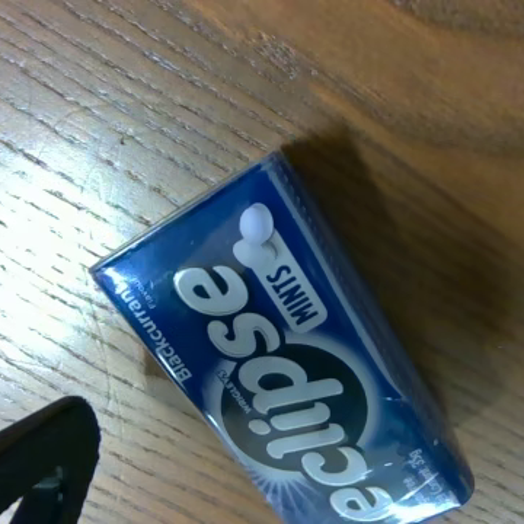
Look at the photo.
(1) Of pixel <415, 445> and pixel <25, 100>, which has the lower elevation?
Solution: pixel <25, 100>
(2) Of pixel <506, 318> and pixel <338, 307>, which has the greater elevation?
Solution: pixel <338, 307>
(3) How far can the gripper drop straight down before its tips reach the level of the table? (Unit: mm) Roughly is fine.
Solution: 16 mm
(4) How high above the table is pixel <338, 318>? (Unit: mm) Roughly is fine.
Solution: 22 mm
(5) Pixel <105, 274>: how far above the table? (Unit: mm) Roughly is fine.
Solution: 22 mm
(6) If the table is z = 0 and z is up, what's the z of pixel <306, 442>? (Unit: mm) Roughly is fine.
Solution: 23 mm
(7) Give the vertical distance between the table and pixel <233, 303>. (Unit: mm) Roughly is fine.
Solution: 23 mm
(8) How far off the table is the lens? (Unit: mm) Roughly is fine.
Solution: 98 mm
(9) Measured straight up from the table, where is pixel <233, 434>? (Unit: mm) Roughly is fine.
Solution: 23 mm
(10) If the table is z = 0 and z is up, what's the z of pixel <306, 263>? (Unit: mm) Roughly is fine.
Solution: 22 mm
